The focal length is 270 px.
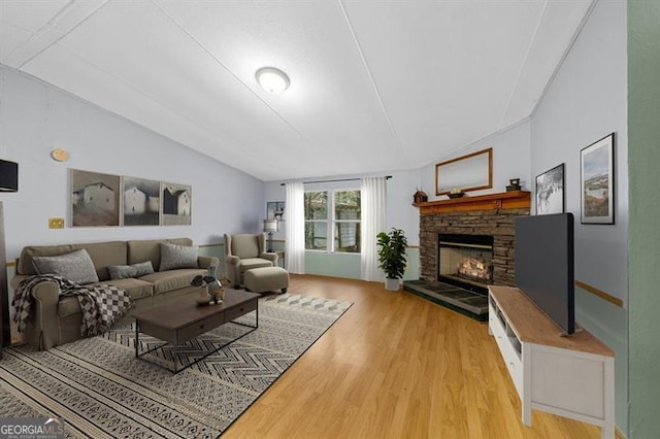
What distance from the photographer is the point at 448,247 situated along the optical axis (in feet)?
14.1

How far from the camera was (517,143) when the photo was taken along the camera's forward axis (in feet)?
10.7

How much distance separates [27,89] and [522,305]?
524 centimetres

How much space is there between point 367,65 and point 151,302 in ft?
11.7

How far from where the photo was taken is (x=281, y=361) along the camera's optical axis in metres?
2.33

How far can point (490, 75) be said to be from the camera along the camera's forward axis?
232 cm

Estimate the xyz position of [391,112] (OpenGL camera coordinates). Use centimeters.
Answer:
(69, 120, -307)

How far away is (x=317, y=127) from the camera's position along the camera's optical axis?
363cm

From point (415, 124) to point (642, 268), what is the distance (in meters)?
3.21

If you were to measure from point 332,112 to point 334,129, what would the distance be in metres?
0.43

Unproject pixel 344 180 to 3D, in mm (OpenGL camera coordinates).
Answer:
(312, 806, -5684)

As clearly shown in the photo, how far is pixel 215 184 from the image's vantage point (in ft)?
17.3

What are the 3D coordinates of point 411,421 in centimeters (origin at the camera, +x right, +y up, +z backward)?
(50, -123, -166)

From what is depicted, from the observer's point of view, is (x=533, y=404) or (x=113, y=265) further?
(x=113, y=265)

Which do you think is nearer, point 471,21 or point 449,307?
point 471,21

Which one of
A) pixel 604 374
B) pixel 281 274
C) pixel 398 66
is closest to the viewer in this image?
pixel 604 374

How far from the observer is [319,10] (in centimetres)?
190

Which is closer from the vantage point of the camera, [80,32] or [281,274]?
[80,32]

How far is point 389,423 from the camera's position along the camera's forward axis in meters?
1.66

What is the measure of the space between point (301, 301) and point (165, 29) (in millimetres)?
3425

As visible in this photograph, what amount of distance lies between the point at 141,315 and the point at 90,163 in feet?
7.93

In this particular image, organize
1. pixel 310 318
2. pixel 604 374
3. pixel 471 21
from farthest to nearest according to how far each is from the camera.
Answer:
pixel 310 318 → pixel 471 21 → pixel 604 374

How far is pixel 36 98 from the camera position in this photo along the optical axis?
3014 millimetres
